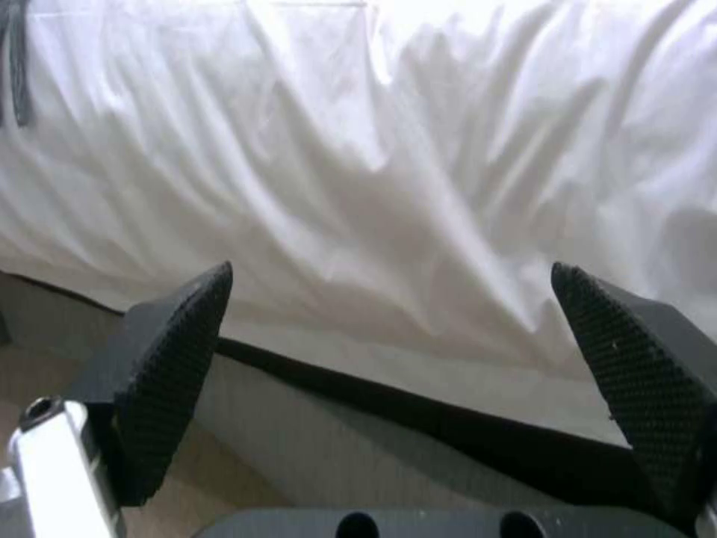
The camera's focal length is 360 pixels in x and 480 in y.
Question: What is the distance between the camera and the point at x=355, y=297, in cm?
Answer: 32.1

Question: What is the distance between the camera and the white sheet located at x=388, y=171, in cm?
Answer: 29.2

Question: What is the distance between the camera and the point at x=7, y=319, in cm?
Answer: 78.6

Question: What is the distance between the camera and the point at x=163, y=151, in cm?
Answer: 35.3

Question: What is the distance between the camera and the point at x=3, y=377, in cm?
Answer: 74.4

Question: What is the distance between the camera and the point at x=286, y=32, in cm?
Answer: 31.2

